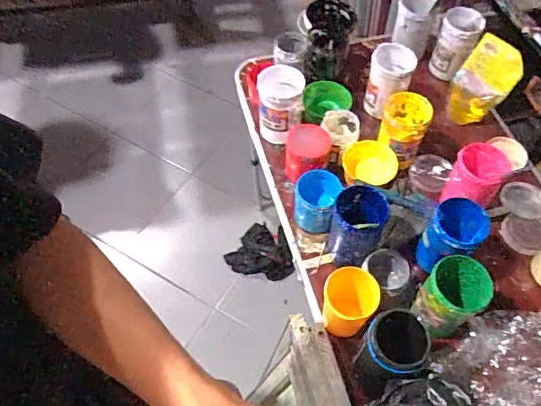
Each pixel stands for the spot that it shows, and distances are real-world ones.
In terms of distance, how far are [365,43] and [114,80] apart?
4.455ft

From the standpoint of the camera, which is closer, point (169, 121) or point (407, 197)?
point (407, 197)

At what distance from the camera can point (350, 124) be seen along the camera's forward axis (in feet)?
3.192

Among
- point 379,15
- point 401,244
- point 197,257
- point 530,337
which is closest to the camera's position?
point 530,337

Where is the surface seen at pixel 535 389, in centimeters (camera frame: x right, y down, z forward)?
(42.9, 30.3, 69.8)

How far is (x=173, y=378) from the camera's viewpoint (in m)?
0.294

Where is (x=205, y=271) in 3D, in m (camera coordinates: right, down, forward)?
(-0.220, 0.235, 1.604)

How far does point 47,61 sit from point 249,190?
1.093 metres

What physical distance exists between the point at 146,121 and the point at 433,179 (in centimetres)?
152.8

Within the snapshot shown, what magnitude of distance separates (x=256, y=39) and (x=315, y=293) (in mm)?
1645

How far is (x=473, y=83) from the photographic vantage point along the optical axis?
3.243 ft

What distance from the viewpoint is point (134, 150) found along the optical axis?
1.854m

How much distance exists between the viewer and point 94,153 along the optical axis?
1847 millimetres

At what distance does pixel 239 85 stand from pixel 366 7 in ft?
4.075

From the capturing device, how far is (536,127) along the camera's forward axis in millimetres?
1471

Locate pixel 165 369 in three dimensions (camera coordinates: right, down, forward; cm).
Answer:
(-6.6, 10.6, 29.8)

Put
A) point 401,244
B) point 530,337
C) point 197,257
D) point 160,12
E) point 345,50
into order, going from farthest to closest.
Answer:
point 160,12 → point 197,257 → point 345,50 → point 401,244 → point 530,337

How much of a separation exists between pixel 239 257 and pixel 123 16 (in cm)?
125.8

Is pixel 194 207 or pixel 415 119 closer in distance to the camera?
pixel 415 119

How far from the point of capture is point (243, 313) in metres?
1.573

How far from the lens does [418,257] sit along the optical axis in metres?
0.850

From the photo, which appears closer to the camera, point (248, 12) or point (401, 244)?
point (401, 244)

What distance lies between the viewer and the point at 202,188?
1786mm
